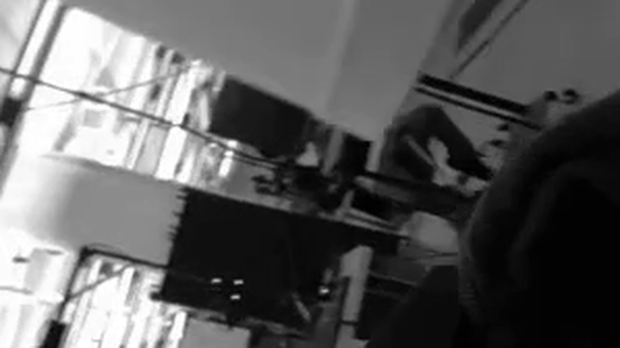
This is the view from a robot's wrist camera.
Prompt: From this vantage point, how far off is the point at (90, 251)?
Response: Around 3.71 metres.

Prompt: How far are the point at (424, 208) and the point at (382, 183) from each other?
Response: Around 0.24 metres.

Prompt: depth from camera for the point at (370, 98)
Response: Around 0.17 metres.

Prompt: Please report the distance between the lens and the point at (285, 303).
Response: Around 3.18 metres.

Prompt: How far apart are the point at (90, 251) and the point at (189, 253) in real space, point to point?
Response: Around 0.69 metres.

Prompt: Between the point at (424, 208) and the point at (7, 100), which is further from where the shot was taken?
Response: The point at (7, 100).

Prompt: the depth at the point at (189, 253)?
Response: Around 3.31 metres.

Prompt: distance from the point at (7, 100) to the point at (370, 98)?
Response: Around 3.96 metres.

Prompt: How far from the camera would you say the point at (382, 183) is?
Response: Around 3.16 metres.

